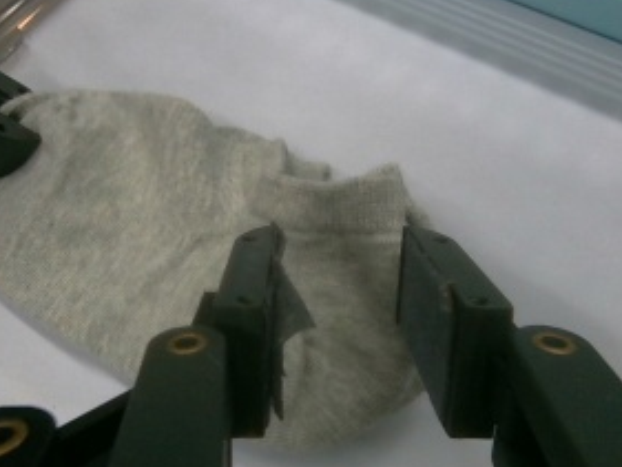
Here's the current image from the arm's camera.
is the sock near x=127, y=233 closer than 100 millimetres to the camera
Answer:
No
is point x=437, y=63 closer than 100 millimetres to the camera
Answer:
No
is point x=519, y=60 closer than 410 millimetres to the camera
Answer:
Yes
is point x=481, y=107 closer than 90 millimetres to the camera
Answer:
No
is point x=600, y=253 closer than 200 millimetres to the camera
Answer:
Yes
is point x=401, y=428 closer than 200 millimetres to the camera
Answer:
Yes
